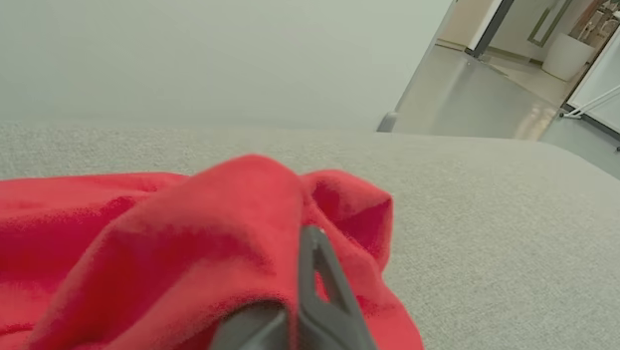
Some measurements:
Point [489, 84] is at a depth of 3306mm.
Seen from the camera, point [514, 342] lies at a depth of 299mm.
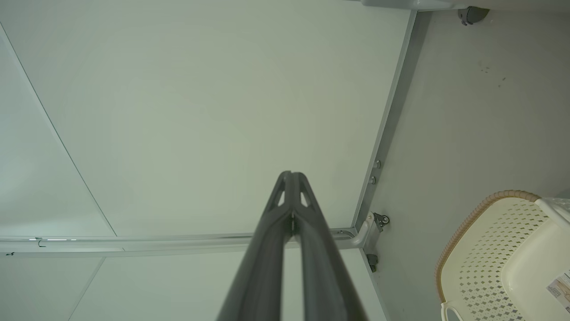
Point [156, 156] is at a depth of 802mm.
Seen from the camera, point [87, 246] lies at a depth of 941mm.
